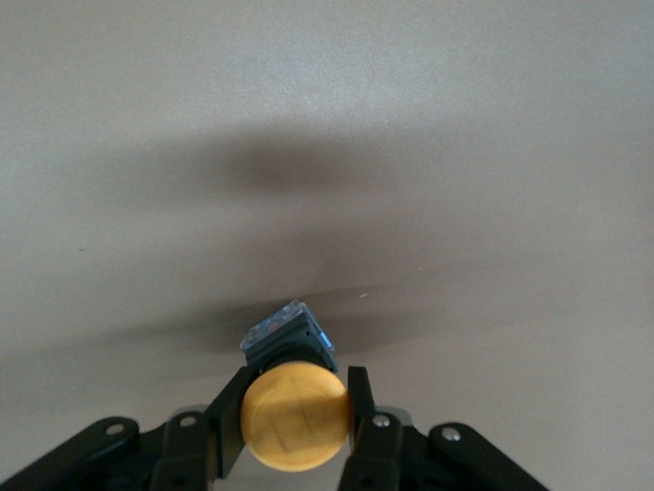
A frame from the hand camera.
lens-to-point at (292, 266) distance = 8 inches.
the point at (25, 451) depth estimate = 9 inches.
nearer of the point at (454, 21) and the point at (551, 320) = The point at (454, 21).
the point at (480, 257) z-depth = 8 inches.
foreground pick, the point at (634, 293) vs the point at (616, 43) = The point at (616, 43).
